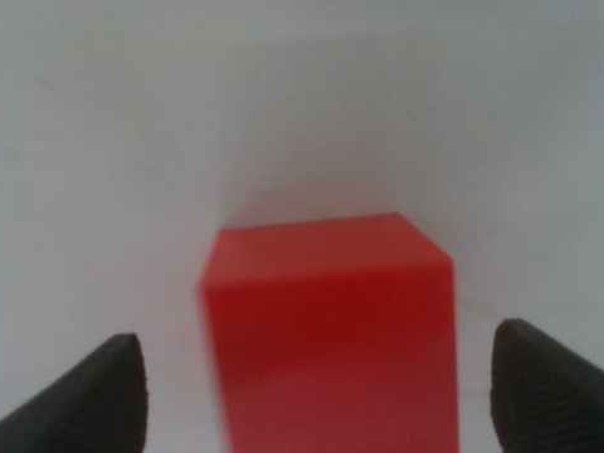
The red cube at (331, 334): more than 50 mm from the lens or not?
yep
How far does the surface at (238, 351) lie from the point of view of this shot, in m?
0.120
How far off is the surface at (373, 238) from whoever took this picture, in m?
0.144
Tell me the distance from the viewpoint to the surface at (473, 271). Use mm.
172
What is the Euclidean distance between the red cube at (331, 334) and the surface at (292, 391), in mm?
16
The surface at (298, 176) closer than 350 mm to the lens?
yep
